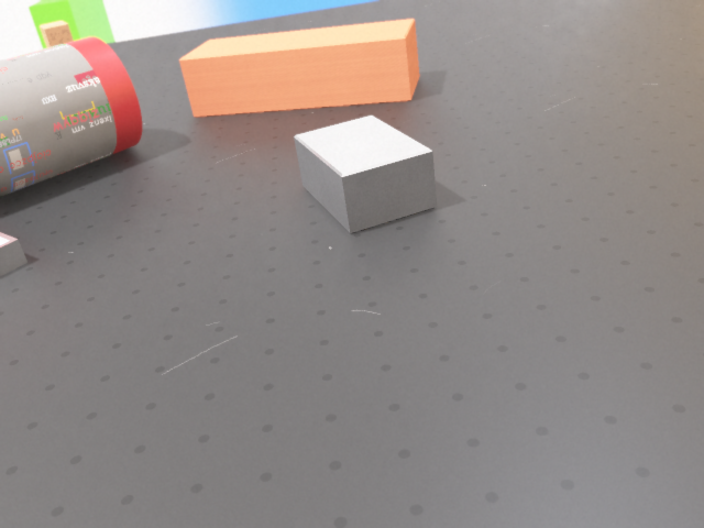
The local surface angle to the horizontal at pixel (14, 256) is 90°.
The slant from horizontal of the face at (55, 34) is 90°.
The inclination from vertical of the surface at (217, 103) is 0°.
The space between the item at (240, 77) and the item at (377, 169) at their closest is 9.2 centimeters.
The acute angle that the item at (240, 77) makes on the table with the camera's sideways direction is 11°.
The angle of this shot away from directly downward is 61°.
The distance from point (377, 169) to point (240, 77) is 18.1 centimeters.
